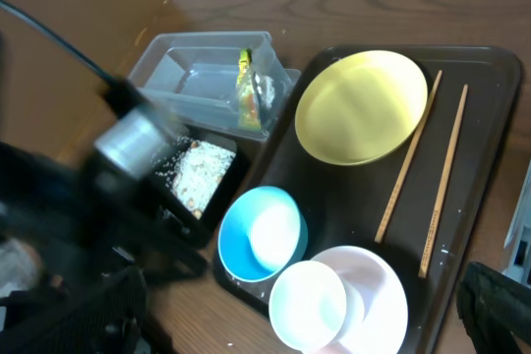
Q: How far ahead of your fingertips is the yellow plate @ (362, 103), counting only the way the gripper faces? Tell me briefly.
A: Around 38 centimeters to go.
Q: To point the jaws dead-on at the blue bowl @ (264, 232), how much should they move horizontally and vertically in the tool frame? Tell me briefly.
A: You'd move 5 centimeters to the left and 18 centimeters down.
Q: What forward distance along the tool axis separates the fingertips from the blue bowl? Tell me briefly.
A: Roughly 29 centimeters.
